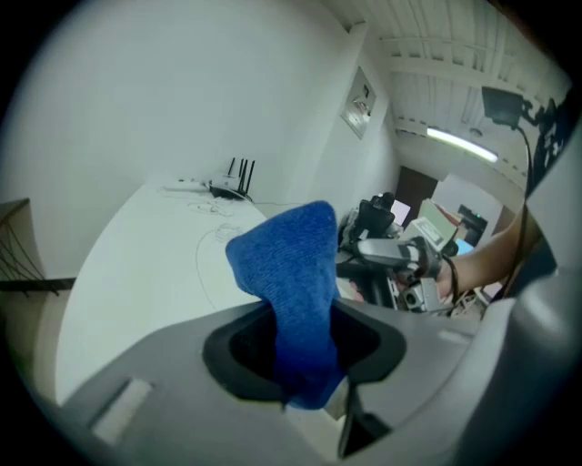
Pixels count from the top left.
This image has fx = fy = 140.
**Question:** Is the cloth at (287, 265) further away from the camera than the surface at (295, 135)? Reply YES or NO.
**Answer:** NO

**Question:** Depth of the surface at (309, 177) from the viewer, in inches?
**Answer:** That's 40.1 inches.

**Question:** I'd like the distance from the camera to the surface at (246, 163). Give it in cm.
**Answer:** 72.8 centimeters from the camera.

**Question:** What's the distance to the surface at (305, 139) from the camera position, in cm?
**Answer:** Close to 98.9 centimeters.

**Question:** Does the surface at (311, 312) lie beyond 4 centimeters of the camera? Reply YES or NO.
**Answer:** YES

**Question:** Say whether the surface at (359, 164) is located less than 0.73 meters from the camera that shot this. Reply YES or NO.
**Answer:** NO

